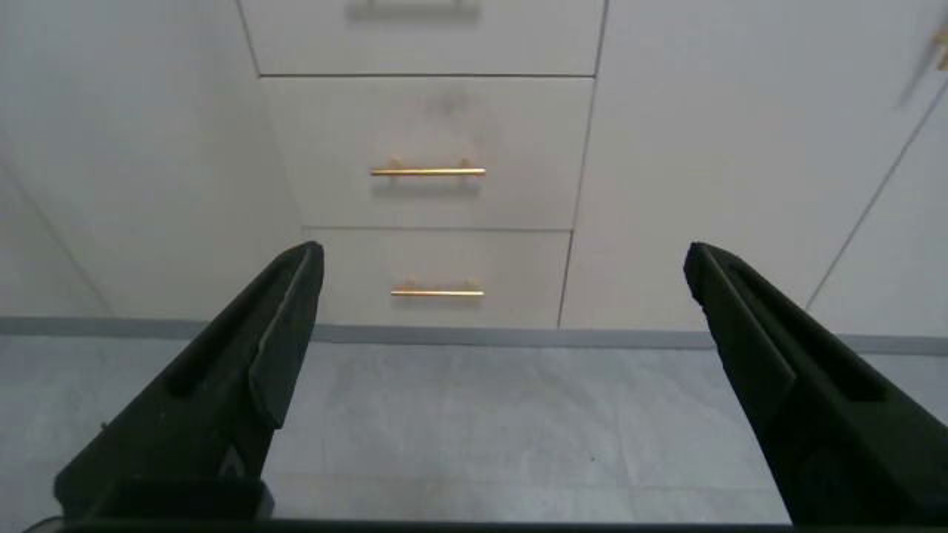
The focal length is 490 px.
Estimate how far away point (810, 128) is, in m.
0.641
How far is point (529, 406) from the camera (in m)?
0.819
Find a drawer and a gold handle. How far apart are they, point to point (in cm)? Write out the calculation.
Drawer: at (314, 36), depth ~ 57.0 cm
Gold handle: at (396, 171), depth ~ 68.1 cm
Difference across the image ~ 16.0 cm
Depth difference = 68.1 - 57.0 = 11.1 cm
Straight-line distance = sqrt(difference across the image**2 + depth difference**2) = sqrt(16.0**2 + 11.1**2) = 19.5 cm
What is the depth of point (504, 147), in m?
0.668
